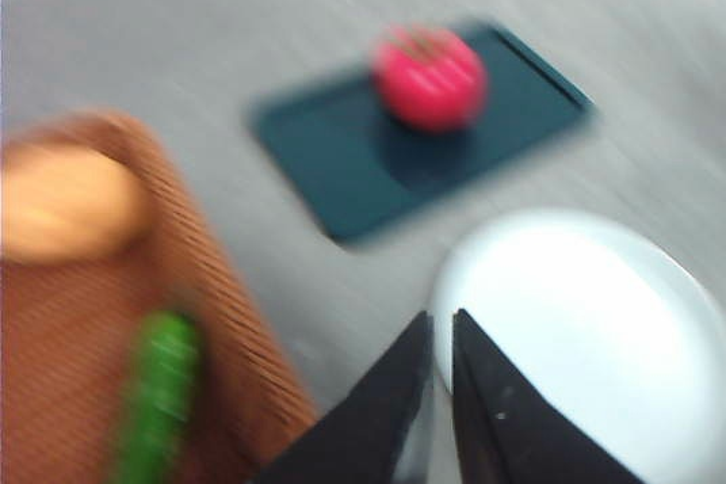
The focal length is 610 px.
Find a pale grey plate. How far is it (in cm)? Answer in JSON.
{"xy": [596, 350], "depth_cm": 39.5}
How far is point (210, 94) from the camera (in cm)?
53.1
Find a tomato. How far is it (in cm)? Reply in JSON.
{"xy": [430, 80], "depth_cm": 47.7}
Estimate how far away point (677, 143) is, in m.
0.536
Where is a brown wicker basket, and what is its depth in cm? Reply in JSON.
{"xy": [205, 304], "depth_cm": 34.4}
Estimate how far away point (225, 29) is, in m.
0.594
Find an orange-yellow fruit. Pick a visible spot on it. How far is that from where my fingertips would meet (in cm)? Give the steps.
Where the fingertips would meet: pixel (448, 329), depth ~ 12.3 cm
Orange-yellow fruit: pixel (68, 201), depth ~ 36.6 cm
Ahead = object depth - fingertip depth = 36.6 - 12.3 = 24.3 cm
Right of the fingertips ~ -22.3 cm
Down from the fingertips ~ -1.8 cm
Total distance = sqrt(ahead**2 + right**2 + down**2) = sqrt(24.3**2 + (-22.3)**2 + (-1.8)**2) = 33.0 cm
